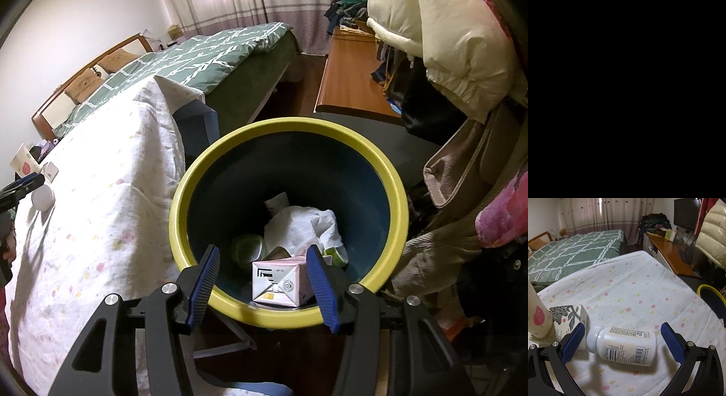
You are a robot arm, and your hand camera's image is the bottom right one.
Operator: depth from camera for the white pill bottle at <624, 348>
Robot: It's roughly 0.088 m from the lens.
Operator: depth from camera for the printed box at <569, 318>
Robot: It's roughly 0.123 m from the lens.
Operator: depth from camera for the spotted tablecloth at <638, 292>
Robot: It's roughly 0.203 m from the lens.
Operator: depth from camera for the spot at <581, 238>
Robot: It's roughly 1.303 m from the lens.
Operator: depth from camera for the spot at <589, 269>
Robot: It's roughly 0.224 m from the lens.
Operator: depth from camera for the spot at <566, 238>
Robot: It's roughly 1.565 m from the lens.
